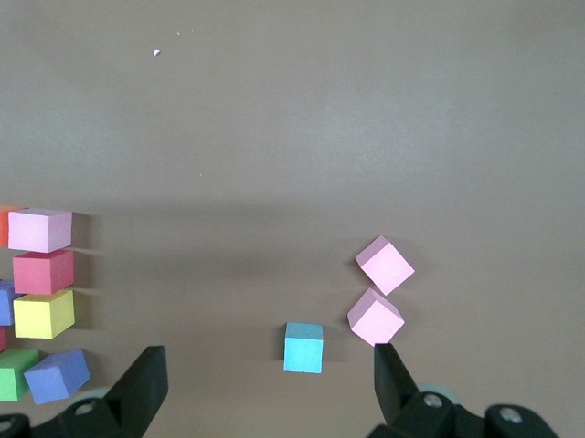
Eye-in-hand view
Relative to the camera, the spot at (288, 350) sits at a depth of fifty-seven centimetres.
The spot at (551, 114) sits fifty-six centimetres from the camera.
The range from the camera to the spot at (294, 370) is fifty-seven centimetres.
